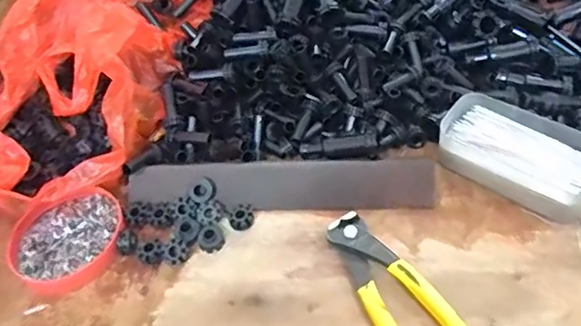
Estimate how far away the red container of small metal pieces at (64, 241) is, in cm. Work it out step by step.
Opposite edges: (9, 241), (117, 241)
True size: about 8.2 cm
Apparent size = 117 - 9 = 108 px
Focal length: about 550 px
Depth = focal length * true size / apparent size = 550 * 8.2 / 108 = 41.8 cm
